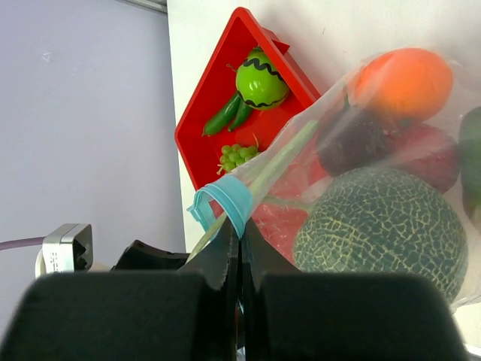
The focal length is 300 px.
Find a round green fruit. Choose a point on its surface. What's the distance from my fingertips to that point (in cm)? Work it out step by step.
Where the fingertips would meet: pixel (240, 222), depth ≈ 14.9 cm
Round green fruit: pixel (263, 89), depth ≈ 41.5 cm
Forward = object depth − fingertip depth = 41.5 − 14.9 = 26.6 cm
Right of the fingertips ≈ 3.0 cm
Down from the fingertips ≈ -15.2 cm
Distance = √(forward² + right² + down²) = √(26.6² + 3.0² + (-15.2)²) = 30.8 cm
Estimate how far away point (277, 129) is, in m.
0.49
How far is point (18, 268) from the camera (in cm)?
58.5
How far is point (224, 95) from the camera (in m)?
0.56
